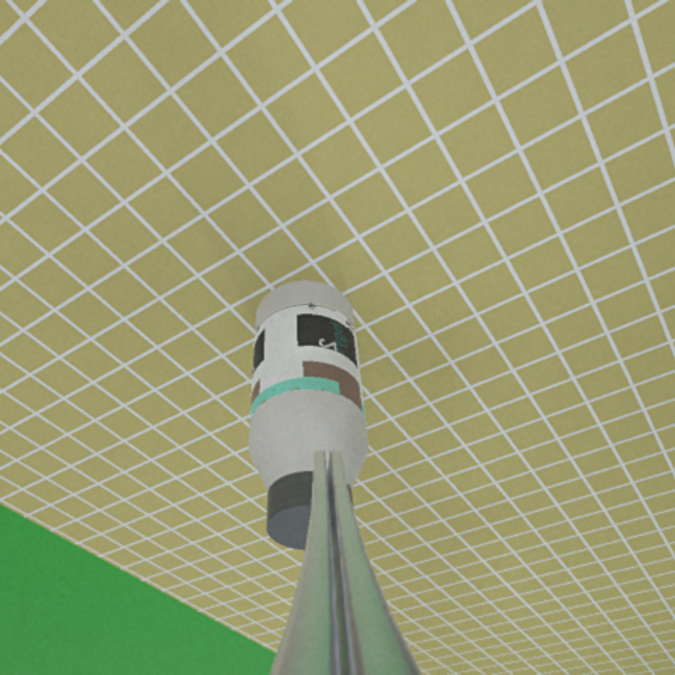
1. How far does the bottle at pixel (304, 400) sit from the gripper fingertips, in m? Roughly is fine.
Something like 0.10 metres.
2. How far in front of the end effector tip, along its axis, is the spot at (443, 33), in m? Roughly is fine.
Estimated 0.14 metres.
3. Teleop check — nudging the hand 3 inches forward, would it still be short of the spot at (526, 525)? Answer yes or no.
yes
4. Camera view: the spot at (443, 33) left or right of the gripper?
Right, as far as I can tell.
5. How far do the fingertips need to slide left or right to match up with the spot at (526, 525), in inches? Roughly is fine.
Best guess: 6 inches right.
